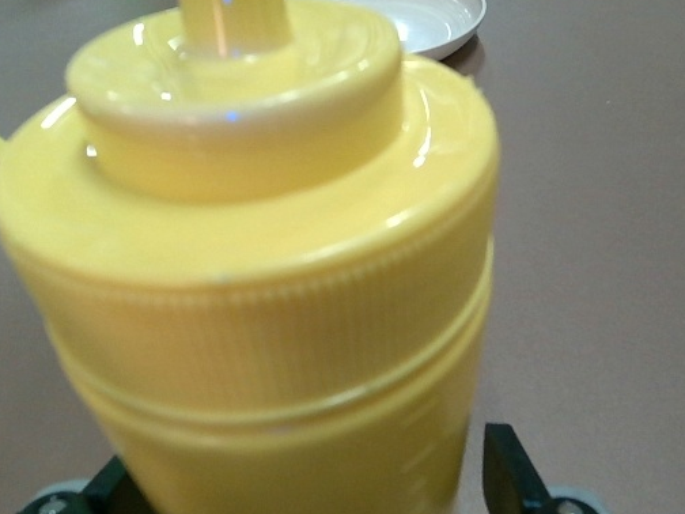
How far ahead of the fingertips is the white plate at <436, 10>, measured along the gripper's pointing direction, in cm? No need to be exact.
34
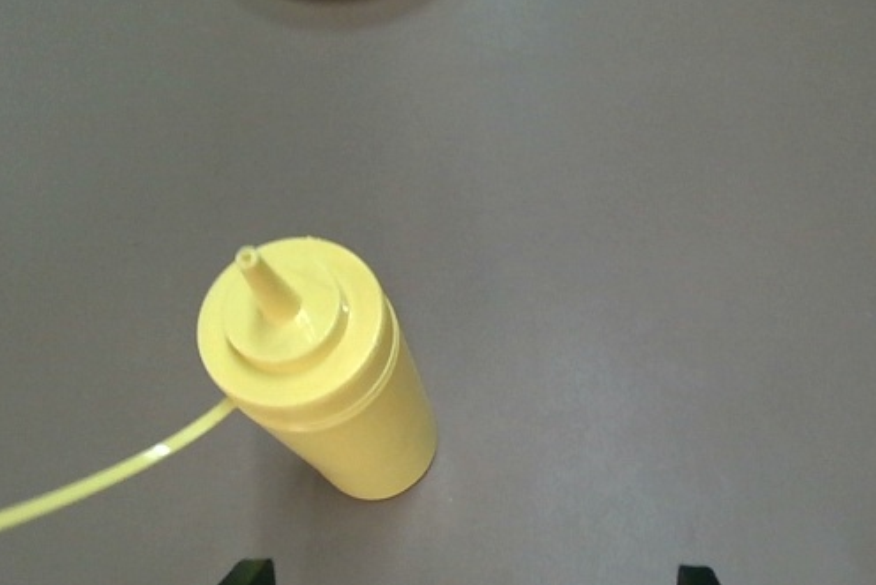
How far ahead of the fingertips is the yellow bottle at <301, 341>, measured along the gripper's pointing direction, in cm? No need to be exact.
5
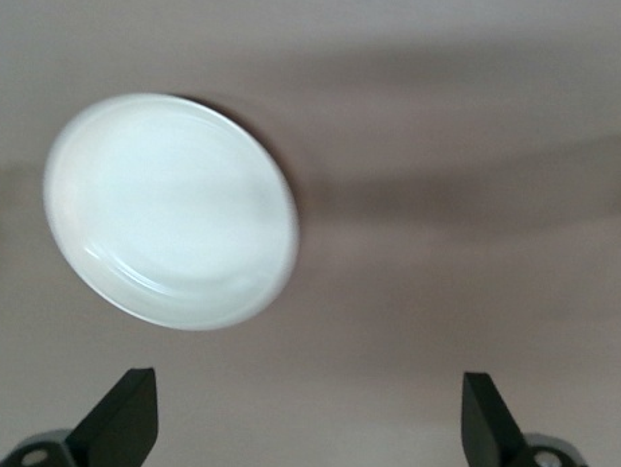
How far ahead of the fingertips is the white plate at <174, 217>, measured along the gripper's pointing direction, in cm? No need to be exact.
27
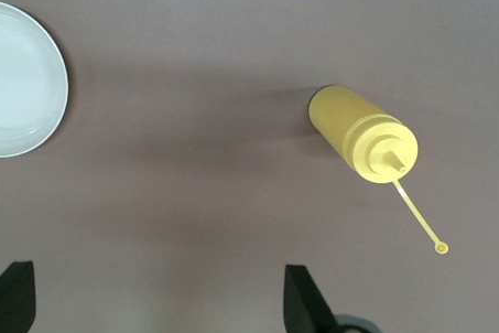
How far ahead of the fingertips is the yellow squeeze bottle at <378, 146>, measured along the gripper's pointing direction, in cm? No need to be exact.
22
